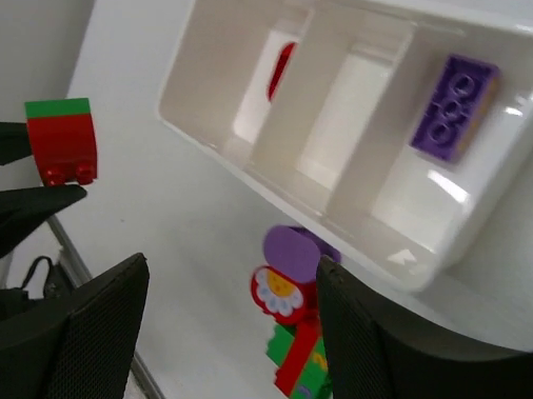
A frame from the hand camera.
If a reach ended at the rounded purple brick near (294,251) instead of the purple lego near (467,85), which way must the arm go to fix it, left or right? right
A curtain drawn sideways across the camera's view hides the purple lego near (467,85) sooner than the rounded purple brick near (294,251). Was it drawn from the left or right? right
